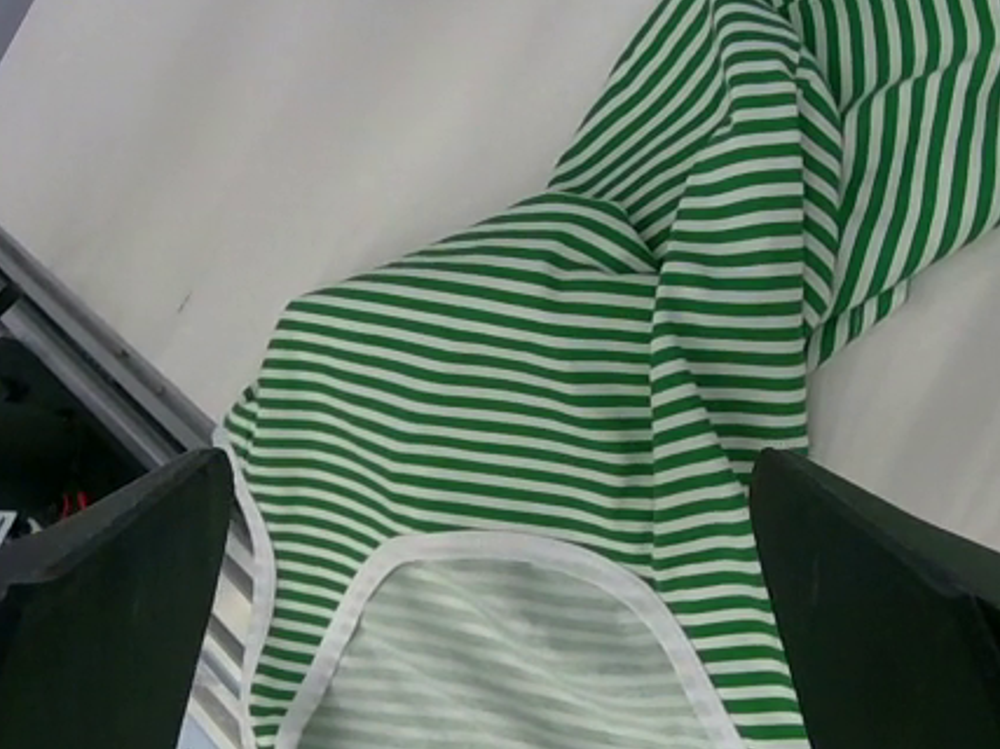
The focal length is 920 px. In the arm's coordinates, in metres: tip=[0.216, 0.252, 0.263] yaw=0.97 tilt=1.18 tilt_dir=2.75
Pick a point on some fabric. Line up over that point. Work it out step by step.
Fabric: pixel (497, 436)
Where the gripper would land: (782, 540)
Gap right in the picture ~ -0.107 m
Gap up in the picture ~ 0.046 m
Picture right, in the arm's axes = (cos(yaw), sin(yaw)) = (cos(0.97), sin(0.97)) = (0.565, 0.825)
Picture up, in the arm's axes = (-sin(yaw), cos(yaw)) = (-0.825, 0.565)
Move = gap right * picture right + gap up * picture up = -0.107 * (0.565, 0.825) + 0.046 * (-0.825, 0.565) = (-0.098, -0.062) m
New position = tip + move = (0.216, 0.252) + (-0.098, -0.062) = (0.118, 0.190) m
Length of the move = sqrt((-0.098)**2 + (-0.062)**2) = 0.116 m
Lined up before moving (within 0.02 m)? 0.116 >= 0.02, so no
